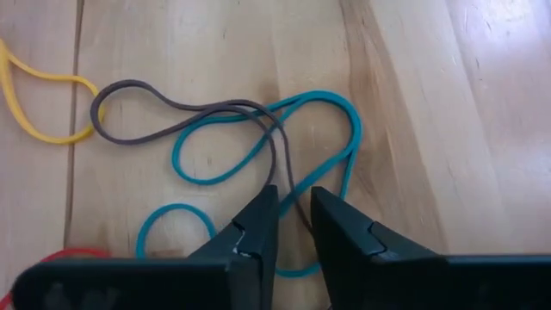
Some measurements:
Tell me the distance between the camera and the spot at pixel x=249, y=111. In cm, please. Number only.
11.6
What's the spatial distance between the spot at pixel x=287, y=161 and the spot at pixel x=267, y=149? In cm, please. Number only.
1.0
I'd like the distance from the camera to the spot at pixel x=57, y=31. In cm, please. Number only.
11.8
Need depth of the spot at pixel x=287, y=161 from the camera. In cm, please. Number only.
11.1
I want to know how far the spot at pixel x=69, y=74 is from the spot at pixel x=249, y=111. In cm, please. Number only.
7.6
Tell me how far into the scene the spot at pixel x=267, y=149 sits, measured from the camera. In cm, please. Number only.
11.3
